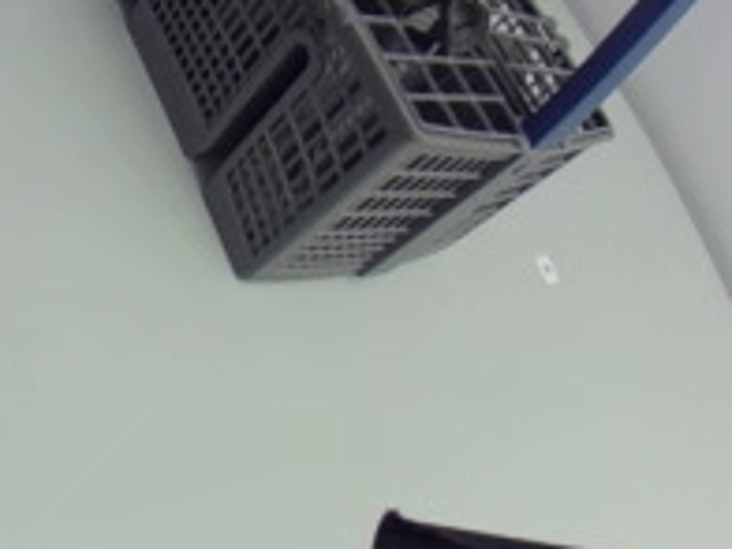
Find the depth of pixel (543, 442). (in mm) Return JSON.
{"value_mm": 439}
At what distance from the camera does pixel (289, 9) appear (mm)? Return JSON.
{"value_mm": 312}
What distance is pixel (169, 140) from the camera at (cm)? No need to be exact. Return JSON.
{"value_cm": 37}
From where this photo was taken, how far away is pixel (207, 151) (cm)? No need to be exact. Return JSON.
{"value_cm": 36}
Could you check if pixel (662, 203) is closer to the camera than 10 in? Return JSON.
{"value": false}
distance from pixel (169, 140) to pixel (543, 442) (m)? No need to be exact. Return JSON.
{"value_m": 0.24}
